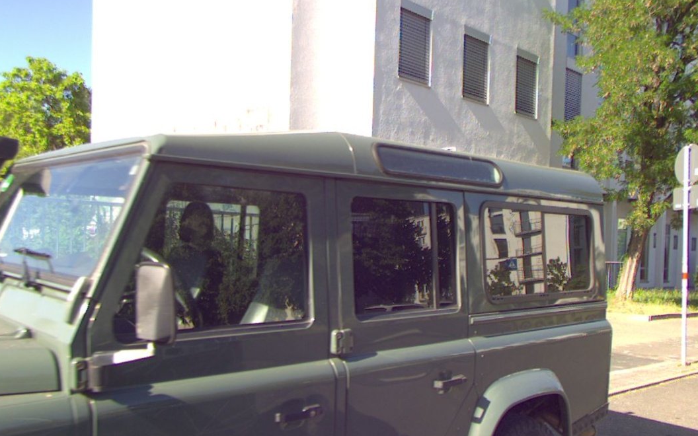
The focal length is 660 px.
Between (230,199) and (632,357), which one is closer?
(230,199)

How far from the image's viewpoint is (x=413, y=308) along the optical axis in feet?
9.30

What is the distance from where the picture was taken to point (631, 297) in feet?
60.8

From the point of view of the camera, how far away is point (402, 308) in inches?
101

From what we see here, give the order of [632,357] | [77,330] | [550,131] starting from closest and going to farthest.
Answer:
[77,330] → [632,357] → [550,131]

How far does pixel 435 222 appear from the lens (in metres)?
2.80

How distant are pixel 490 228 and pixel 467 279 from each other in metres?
0.25

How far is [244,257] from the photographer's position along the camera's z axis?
2.29 metres

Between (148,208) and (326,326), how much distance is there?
1.83 meters

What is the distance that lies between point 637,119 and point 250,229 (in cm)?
1756

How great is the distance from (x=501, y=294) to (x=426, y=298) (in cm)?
36

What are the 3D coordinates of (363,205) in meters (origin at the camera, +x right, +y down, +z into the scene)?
(0.05, -0.04, 2.51)

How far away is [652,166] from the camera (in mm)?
17982

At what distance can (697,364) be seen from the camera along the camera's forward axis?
953 centimetres

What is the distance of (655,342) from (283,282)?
10.3 meters

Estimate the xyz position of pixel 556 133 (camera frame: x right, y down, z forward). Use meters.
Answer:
(6.69, -2.61, 22.04)

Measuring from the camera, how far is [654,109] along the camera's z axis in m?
18.4

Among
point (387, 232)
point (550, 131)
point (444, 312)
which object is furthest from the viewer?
point (550, 131)

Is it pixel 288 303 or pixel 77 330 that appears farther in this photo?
pixel 288 303

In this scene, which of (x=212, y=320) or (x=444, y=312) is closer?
(x=444, y=312)

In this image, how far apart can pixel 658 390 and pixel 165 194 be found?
300 inches

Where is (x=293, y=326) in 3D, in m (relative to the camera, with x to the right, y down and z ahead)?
(-0.29, 0.55, 3.39)

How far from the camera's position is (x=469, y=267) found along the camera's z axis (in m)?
2.94
